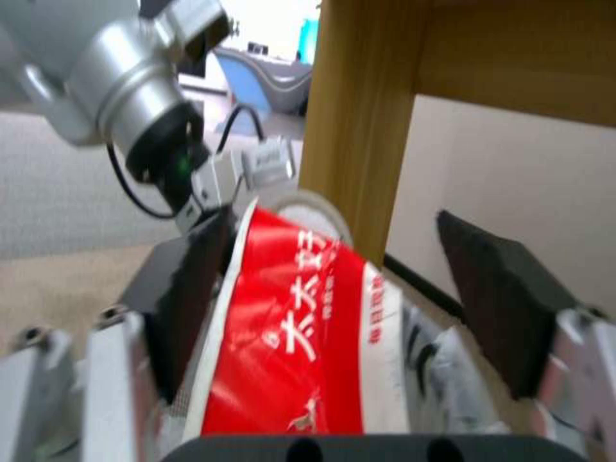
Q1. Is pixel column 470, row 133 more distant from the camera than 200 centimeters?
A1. No

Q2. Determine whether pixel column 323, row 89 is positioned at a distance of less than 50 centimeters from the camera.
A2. No

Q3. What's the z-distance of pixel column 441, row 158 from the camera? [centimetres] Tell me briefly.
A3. Depth: 115.6 centimeters.

